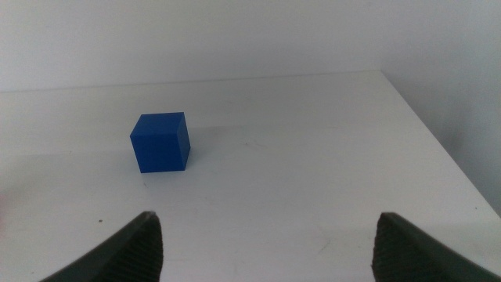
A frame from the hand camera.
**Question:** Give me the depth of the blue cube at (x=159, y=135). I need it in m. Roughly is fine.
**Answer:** 0.38 metres

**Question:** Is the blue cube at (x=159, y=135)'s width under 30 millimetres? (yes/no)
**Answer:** no

